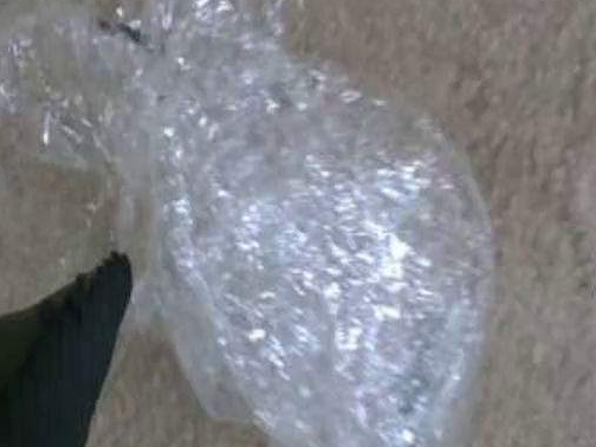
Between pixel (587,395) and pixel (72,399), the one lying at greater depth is pixel (587,395).
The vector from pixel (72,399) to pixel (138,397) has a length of 2.7in.
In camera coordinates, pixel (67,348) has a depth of 4.0in.
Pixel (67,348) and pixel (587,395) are 6.4in apart.
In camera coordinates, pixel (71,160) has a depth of 6.4in.
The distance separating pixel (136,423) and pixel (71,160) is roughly 2.4in.
